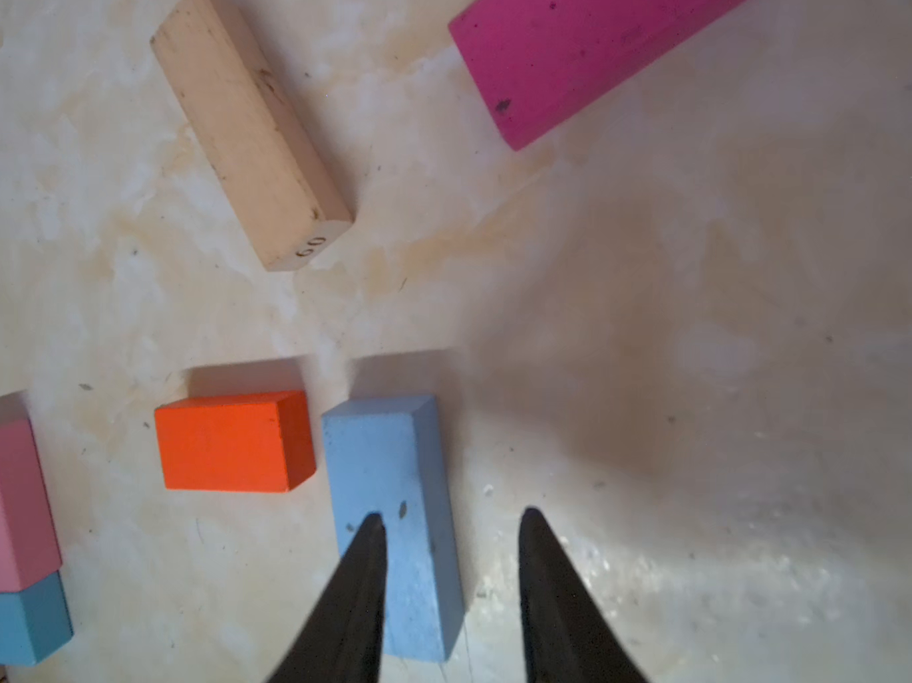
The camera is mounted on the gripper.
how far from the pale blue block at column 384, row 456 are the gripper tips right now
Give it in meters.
0.026

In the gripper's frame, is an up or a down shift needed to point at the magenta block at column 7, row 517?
down

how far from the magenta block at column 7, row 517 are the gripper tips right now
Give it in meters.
0.190

